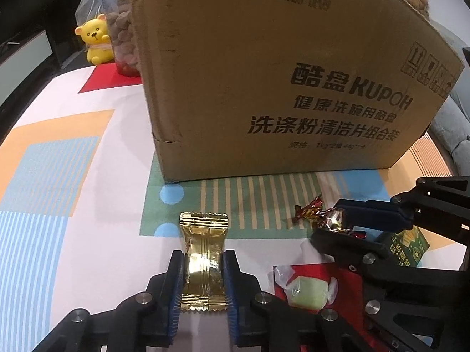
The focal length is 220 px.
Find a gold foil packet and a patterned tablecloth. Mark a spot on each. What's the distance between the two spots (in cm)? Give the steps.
Gold foil packet: at (203, 240), depth: about 12.6 cm
Patterned tablecloth: at (38, 187), depth: about 15.8 cm
Difference in the image plane: about 15.3 cm
Depth difference = 15.8 - 12.6 = 3.2 cm
Total distance = sqrt(difference in the image plane^2 + depth difference^2) = sqrt(15.3^2 + 3.2^2) = 15.6 cm
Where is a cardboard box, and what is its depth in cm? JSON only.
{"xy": [276, 77], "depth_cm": 8.4}
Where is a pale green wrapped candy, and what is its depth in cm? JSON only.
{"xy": [306, 288], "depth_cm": 11.0}
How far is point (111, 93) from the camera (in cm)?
22.5
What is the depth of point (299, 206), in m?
0.144
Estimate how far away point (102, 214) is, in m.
0.145
